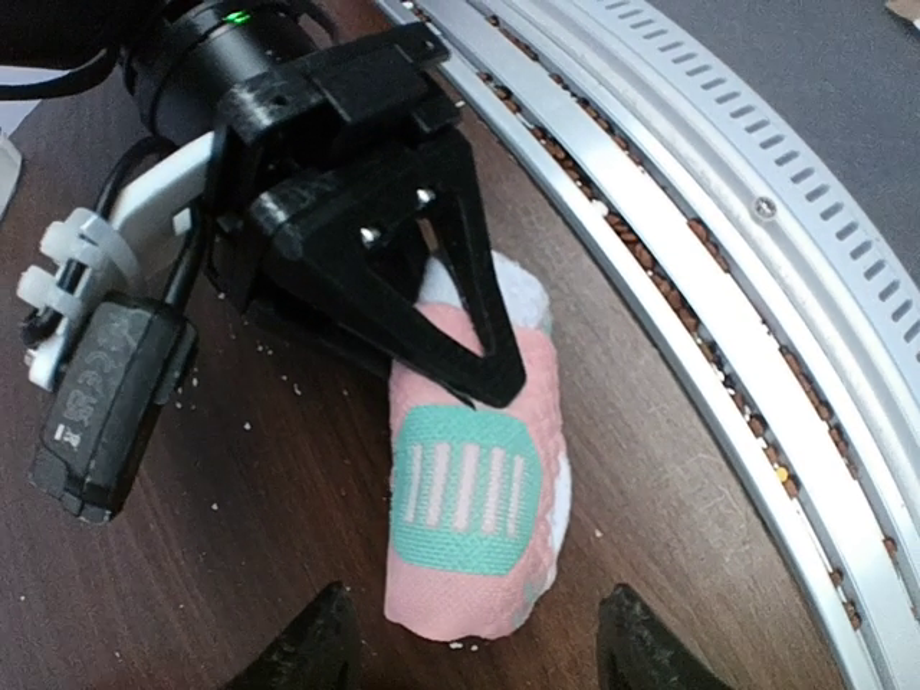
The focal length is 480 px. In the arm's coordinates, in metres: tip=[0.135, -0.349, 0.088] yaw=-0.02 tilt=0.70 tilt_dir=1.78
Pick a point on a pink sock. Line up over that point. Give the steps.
Pink sock: at (483, 473)
Going straight down, the gripper lands at: (497, 585)
Gap right in the image ≈ -0.004 m
Gap up in the image ≈ 0.031 m
Image right, in the arm's axes = (cos(yaw), sin(yaw)) = (cos(-0.02), sin(-0.02)) = (1.000, -0.020)
Image up, in the arm's axes = (-sin(yaw), cos(yaw)) = (0.020, 1.000)
Move = gap right · image right + gap up · image up = -0.004 · (1.000, -0.020) + 0.031 · (0.020, 1.000) = (-0.003, 0.031) m
New position = tip + move = (0.135, -0.349) + (-0.003, 0.031) = (0.132, -0.318) m
Distance to move = √((-0.003)² + 0.031²) = 0.031 m
Lined up before moving (within 0.02 m)? 0.031 ≥ 0.02, so no
